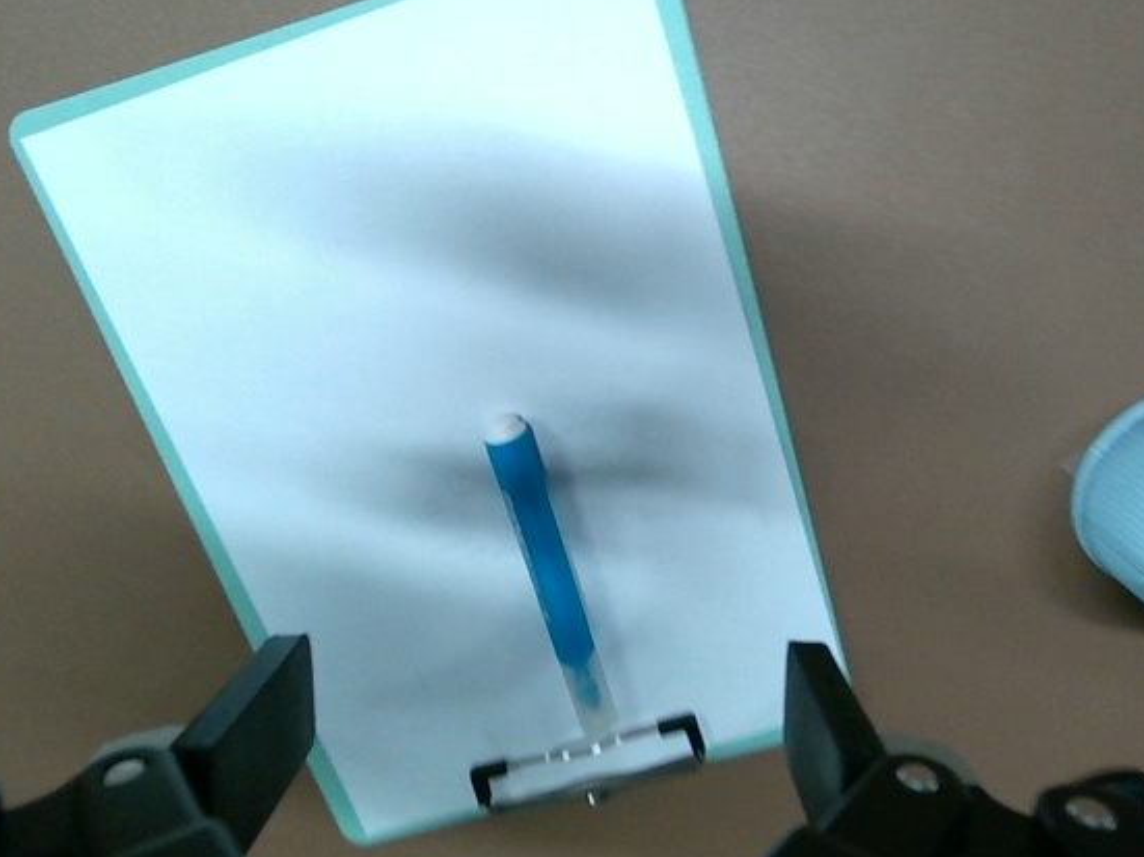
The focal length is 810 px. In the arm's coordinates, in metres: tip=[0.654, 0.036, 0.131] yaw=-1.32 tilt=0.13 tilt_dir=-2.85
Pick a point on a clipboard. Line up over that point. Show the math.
Clipboard: at (316, 303)
Going straight down, the gripper lands at: (573, 446)
Offset right in the picture ~ -0.087 m
Offset up in the picture ~ 0.053 m
Picture right, in the arm's axes = (cos(yaw), sin(yaw)) = (cos(-1.32), sin(-1.32)) = (0.248, -0.969)
Picture up, in the arm's axes = (-sin(yaw), cos(yaw)) = (0.969, 0.248)
Move = offset right * picture right + offset up * picture up = -0.087 * (0.248, -0.969) + 0.053 * (0.969, 0.248) = (0.030, 0.097) m
New position = tip + move = (0.654, 0.036) + (0.030, 0.097) = (0.684, 0.133) m
Distance to move = sqrt(0.030**2 + 0.097**2) = 0.102 m
Lined up already (within 0.02 m)? 0.102 >= 0.02, so no
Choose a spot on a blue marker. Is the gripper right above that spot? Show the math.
Blue marker: at (545, 575)
Going straight down, the gripper lands at: (573, 446)
Offset right in the picture ~ -0.011 m
Offset up in the picture ~ -0.047 m
Picture right, in the arm's axes = (cos(yaw), sin(yaw)) = (cos(-1.32), sin(-1.32)) = (0.248, -0.969)
Picture up, in the arm's axes = (-sin(yaw), cos(yaw)) = (0.969, 0.248)
Move = offset right * picture right + offset up * picture up = -0.011 * (0.248, -0.969) + (-0.047) * (0.969, 0.248) = (-0.048, -0.001) m
New position = tip + move = (0.654, 0.036) + (-0.048, -0.001) = (0.606, 0.035) m
Distance to move = sqrt((-0.048)**2 + (-0.001)**2) = 0.048 m
Lined up (within 0.02 m)? 0.048 >= 0.02, so no
